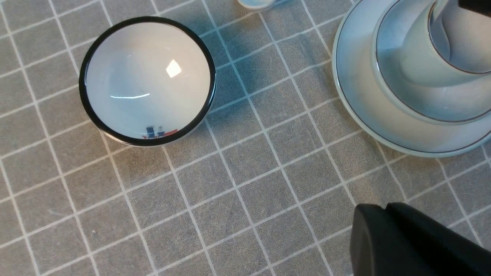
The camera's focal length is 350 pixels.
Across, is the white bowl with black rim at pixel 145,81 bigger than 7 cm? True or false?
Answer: True.
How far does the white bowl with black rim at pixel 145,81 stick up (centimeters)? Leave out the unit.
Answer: 5.3
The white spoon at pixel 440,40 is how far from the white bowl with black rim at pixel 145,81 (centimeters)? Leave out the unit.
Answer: 25.5
